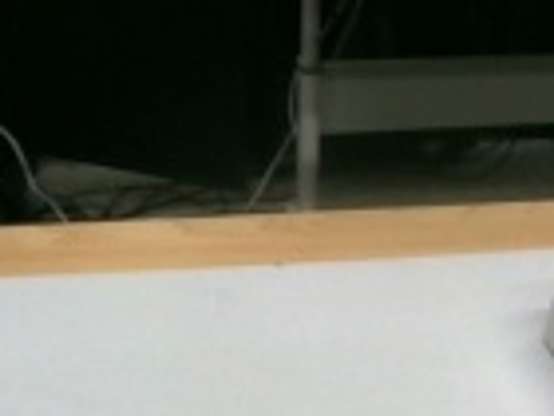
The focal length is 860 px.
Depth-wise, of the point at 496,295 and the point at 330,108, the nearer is the point at 496,295.
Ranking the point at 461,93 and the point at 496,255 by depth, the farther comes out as the point at 461,93.
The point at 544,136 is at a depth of 7.7 feet.
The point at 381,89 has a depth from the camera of 6.3 feet.
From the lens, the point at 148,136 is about 6.6 feet away.
